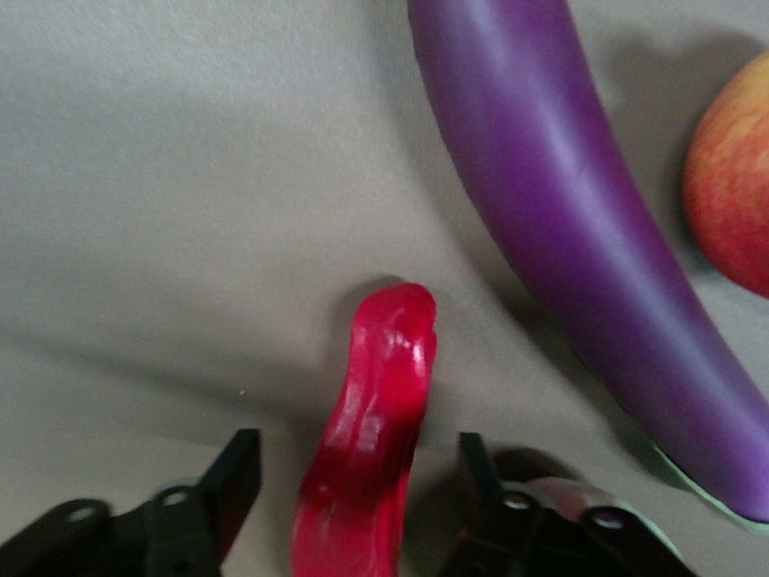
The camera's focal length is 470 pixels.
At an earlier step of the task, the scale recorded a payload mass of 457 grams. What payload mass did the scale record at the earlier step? The scale recorded a payload mass of 457 grams.
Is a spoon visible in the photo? No, it is not.
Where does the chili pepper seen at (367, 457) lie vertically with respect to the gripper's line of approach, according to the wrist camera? 1.6 centimetres up.
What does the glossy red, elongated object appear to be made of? Shiny plastic
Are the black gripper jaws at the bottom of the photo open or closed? The gripper jaws are open.
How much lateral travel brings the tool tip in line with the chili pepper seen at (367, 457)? 0.4 centimetres right.
